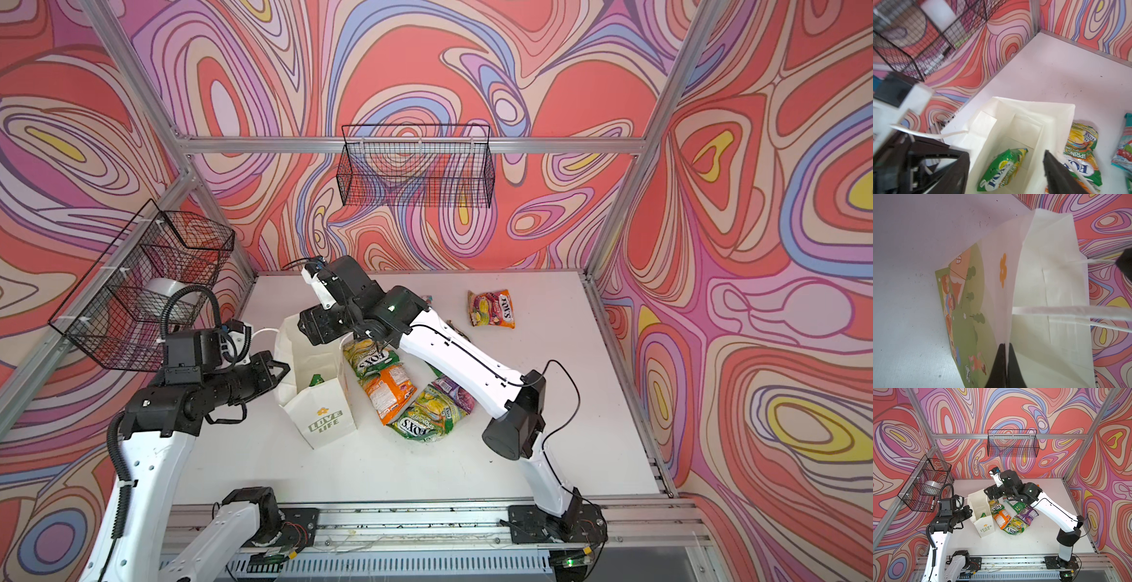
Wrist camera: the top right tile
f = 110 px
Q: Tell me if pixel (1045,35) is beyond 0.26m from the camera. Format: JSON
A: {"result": true}
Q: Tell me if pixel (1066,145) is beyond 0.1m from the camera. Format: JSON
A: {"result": true}
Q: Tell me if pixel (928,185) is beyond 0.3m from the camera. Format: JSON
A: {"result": false}
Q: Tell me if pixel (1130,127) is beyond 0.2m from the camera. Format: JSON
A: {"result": true}
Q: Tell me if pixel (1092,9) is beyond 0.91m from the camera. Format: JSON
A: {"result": false}
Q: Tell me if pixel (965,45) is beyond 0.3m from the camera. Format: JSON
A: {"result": true}
